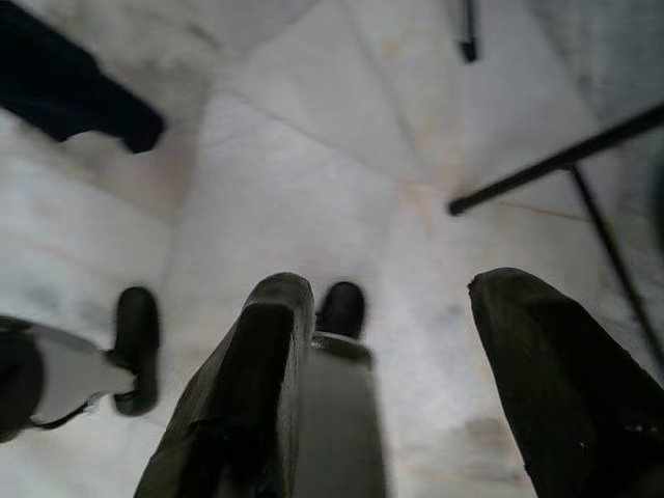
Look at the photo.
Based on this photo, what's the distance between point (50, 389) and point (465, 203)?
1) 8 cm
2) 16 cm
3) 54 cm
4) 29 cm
3) 54 cm
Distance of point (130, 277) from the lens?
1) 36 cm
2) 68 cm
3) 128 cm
2) 68 cm
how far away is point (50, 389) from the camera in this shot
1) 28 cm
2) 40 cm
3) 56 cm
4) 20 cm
2) 40 cm
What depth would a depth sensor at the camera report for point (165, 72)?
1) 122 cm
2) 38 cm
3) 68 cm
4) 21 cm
3) 68 cm
